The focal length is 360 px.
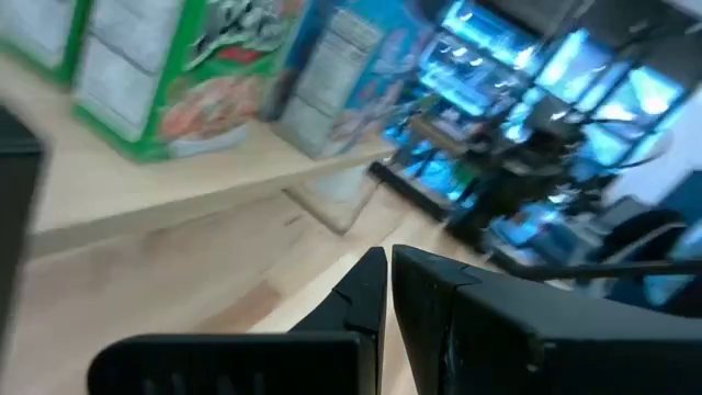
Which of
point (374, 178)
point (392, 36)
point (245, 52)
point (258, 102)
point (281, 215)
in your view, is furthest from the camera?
point (374, 178)

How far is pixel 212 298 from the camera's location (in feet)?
0.99

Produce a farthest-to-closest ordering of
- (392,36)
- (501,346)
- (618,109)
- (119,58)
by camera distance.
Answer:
(618,109), (392,36), (119,58), (501,346)

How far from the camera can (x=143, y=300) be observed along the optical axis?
0.27 meters

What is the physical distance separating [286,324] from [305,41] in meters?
0.24

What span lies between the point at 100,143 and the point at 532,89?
3.29 m

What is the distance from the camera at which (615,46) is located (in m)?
2.65

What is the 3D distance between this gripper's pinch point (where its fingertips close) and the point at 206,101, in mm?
118

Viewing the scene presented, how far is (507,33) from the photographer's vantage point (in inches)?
114.64

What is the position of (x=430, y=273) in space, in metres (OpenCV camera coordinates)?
(0.017, 0.016, 0.078)

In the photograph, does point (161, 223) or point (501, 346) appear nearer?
point (501, 346)

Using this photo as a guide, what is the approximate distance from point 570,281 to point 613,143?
2276 mm

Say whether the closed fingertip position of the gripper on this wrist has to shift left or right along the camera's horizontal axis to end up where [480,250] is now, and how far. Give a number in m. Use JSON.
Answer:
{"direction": "right", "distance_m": 0.252}

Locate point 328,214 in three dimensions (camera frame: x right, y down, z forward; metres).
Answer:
(-0.039, 0.021, 0.544)

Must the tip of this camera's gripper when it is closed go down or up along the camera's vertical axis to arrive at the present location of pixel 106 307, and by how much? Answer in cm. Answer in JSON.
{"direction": "down", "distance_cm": 5.6}

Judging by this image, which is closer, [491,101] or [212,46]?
[212,46]

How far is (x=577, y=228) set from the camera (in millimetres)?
2003

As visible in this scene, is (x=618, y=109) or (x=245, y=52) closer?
(x=245, y=52)

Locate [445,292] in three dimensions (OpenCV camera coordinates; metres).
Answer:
(0.018, 0.018, 0.069)

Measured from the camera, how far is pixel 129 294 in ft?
0.87

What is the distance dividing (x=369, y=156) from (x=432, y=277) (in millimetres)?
302

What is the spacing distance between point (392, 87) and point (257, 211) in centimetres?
24.2

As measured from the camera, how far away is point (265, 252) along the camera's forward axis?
0.39 m

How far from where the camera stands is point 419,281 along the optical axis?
0.08m

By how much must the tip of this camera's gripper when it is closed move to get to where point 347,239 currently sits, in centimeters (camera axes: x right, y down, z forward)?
(-2.0, 3.7, 39.9)

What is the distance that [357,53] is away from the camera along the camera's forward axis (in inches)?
9.29

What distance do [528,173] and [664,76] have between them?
2.96 metres
